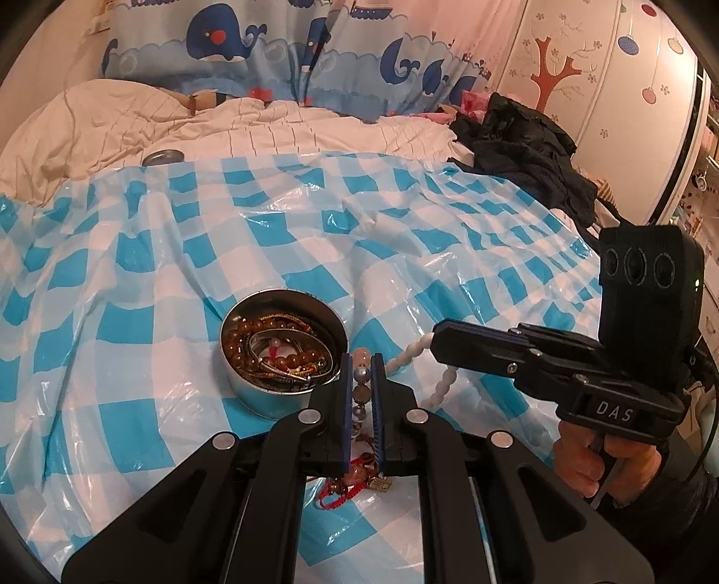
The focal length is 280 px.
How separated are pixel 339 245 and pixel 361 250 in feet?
0.146

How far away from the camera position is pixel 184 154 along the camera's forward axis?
18.57 inches

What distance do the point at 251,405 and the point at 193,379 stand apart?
50 millimetres

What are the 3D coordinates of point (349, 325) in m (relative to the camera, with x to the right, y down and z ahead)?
(-0.007, 0.032, 0.269)

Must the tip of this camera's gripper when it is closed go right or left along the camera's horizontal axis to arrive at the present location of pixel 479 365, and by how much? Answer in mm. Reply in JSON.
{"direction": "right", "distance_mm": 56}

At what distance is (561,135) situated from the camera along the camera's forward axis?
812 millimetres

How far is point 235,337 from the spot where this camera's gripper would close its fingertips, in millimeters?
116

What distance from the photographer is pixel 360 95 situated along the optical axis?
815mm

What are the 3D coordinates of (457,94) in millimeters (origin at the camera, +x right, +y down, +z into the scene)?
(521, -1036, 1100)

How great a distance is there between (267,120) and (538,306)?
0.821m

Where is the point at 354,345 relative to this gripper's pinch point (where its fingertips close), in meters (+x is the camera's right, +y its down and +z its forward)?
(-0.002, 0.012, 0.115)

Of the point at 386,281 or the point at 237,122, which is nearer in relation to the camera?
the point at 386,281

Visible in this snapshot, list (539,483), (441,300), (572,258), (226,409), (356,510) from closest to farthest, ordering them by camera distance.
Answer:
(539,483)
(356,510)
(226,409)
(441,300)
(572,258)

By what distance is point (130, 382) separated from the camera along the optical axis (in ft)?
0.489

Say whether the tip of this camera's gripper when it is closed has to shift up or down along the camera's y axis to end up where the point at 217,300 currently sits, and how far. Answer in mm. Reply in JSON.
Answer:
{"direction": "up", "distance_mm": 27}

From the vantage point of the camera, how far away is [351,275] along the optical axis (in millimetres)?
317

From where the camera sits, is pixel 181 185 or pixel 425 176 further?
pixel 425 176

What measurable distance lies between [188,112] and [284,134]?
0.357 meters

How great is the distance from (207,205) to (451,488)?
1.434ft

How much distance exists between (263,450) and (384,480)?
15.1 cm

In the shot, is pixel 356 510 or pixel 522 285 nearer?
pixel 356 510

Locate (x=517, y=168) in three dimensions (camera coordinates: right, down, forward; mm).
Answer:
(516, -402, 718)

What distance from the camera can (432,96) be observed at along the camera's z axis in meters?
1.081

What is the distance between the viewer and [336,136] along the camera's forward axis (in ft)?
2.204

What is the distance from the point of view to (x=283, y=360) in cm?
19.4

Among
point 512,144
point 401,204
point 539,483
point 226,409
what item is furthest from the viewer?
point 512,144

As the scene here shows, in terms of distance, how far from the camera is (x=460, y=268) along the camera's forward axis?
328 millimetres
